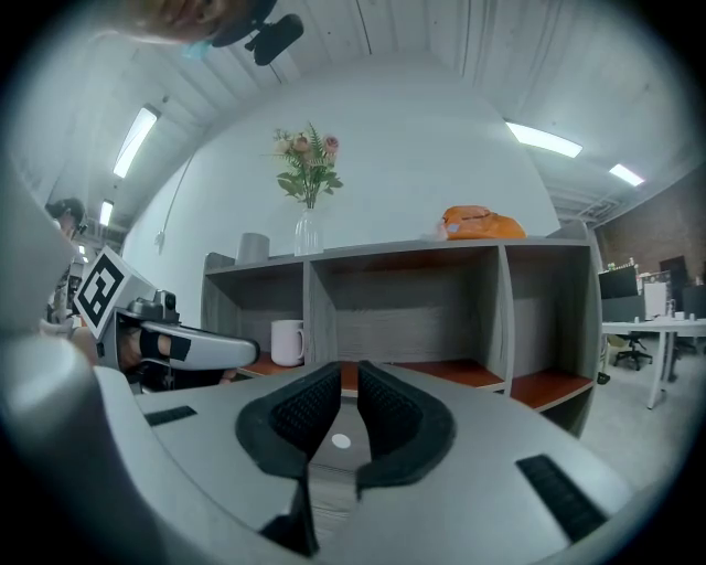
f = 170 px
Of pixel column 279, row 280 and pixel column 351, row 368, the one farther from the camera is pixel column 279, row 280.
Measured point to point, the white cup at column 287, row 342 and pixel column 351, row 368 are 14.2 centimeters apart.
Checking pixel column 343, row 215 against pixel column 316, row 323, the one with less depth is pixel column 316, row 323.
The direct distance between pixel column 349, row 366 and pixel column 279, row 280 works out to 28.5 centimeters.
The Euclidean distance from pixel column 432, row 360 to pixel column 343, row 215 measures 40.7 centimeters.
